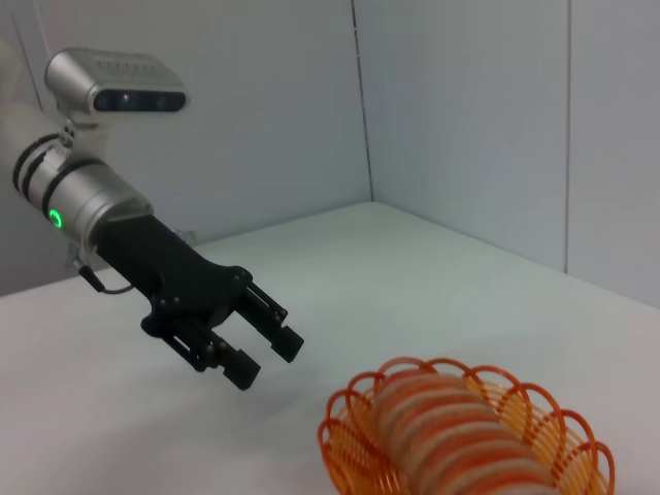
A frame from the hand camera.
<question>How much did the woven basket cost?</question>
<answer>The price of the basket cannot be determined from the photo.</answer>
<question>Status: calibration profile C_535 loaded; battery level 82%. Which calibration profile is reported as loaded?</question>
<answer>C_535</answer>
<question>Estimate how far from the lens the table located at (361, 273) is. Use metres. Use a full sentence.</question>
<answer>The table located at (361, 273) appears at a camera distance of 0.68 meters.</answer>
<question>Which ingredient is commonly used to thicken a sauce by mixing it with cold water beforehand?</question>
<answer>Cornstarch</answer>
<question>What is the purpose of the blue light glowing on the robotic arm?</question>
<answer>The light is green, not blue.</answer>
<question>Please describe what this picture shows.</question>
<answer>A robotic arm with a black gripper and a mounted camera extends over a white surface, near an orange woven basket holding a bread-like item with a ridged top.</answer>
<question>How long would a straight line from the point at (283, 405) to the table located at (361, 273) be in metres? Use a full sentence.</question>
<answer>Measured in 3D, the distance from the point at (283, 405) to the table located at (361, 273) is 0.25 meters.</answer>
